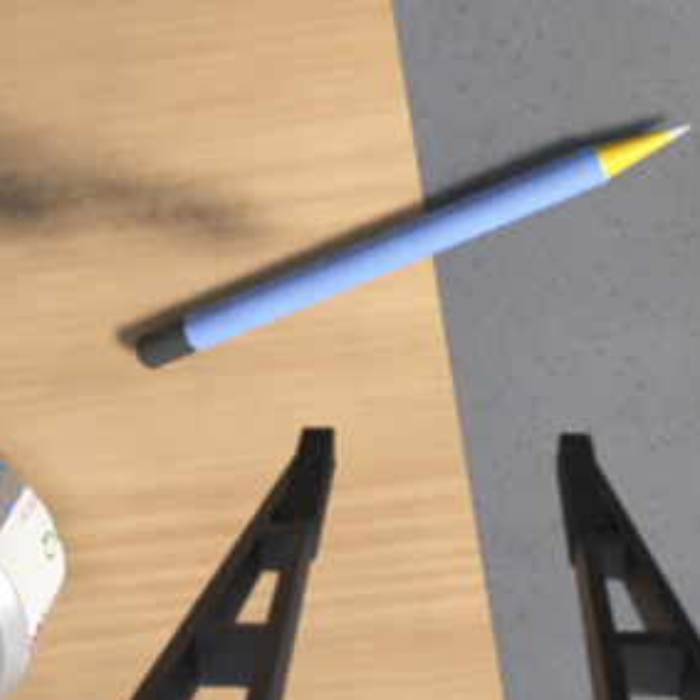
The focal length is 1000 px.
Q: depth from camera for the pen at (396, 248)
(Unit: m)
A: Depth: 0.231 metres.
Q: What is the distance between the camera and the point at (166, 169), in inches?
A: Roughly 9.3 inches.
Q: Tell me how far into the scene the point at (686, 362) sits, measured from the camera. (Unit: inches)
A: The camera is 9.8 inches from the point at (686, 362).
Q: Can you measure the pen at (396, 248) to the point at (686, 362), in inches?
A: I get 3.2 inches.
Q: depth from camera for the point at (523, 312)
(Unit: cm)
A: It's about 24.7 centimetres away.
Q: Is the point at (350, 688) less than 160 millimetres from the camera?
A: Nope
